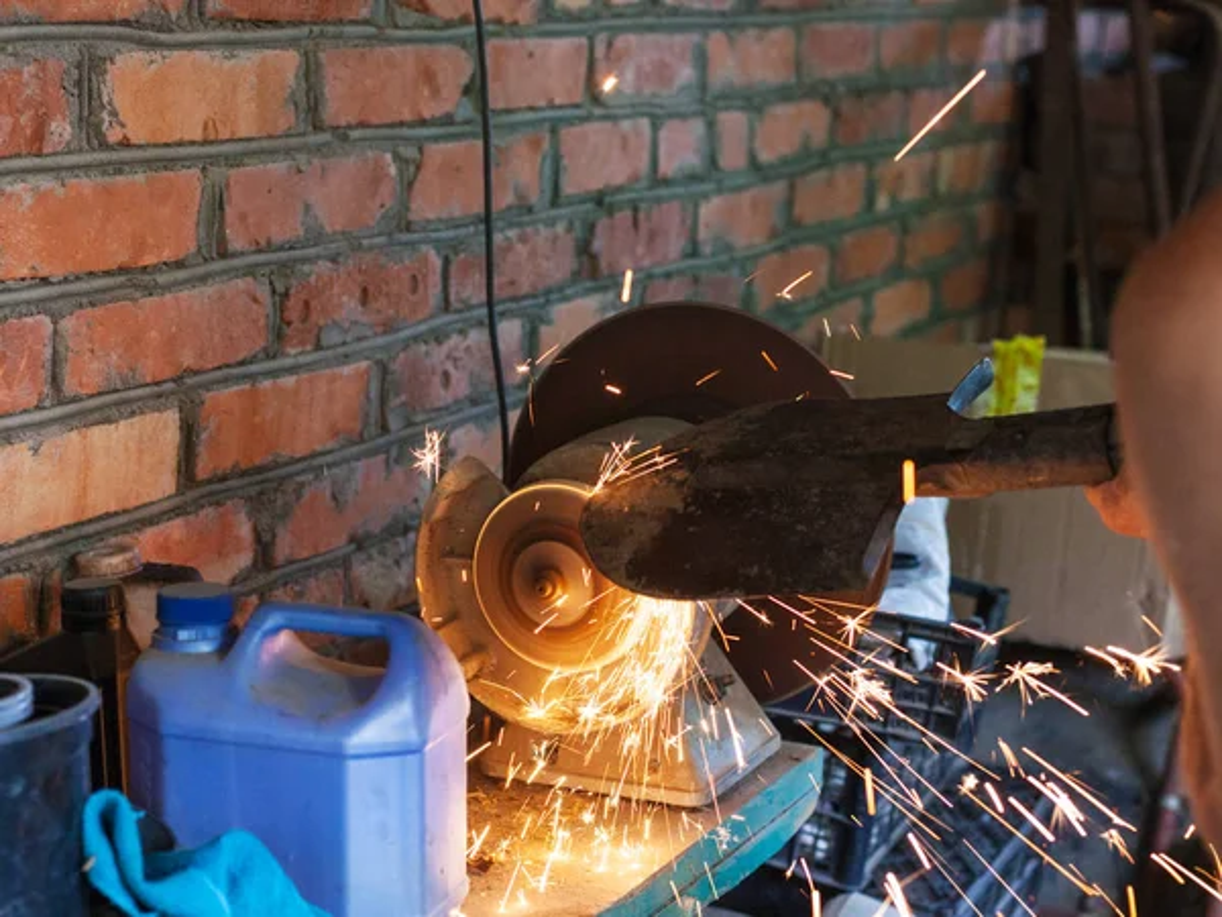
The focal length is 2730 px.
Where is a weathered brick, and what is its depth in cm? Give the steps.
Position in the image: (163, 337)
Edge pixels: (64, 363), (267, 308)
Apparent size = sqrt((267 - 64)^2 + (363 - 308)^2) = 210 px
Physical size: about 22.0 cm
Depth = focal length * physical size / apparent size = 2730 * 22.0 / 210 = 286.0 cm
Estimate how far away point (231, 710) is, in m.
2.513
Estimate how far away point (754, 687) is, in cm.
297.8
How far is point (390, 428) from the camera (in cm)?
324.6
